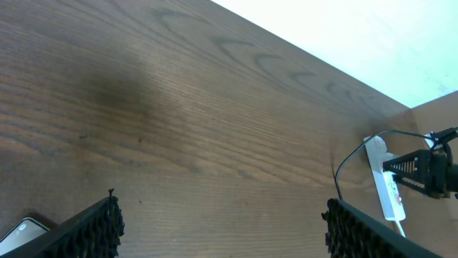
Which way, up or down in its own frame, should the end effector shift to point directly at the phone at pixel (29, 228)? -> down
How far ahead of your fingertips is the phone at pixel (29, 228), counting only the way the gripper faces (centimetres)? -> 7.1
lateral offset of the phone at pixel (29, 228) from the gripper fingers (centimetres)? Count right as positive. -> -17.5
